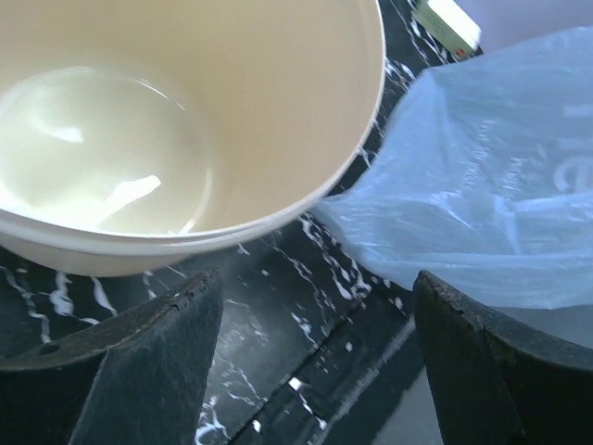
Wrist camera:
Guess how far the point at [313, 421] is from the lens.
40.6 centimetres
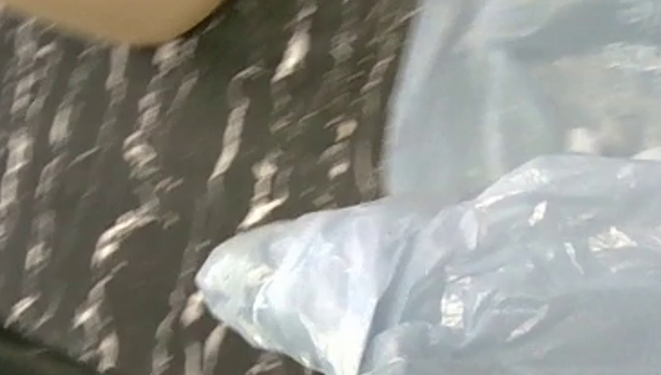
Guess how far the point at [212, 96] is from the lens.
51.9 centimetres
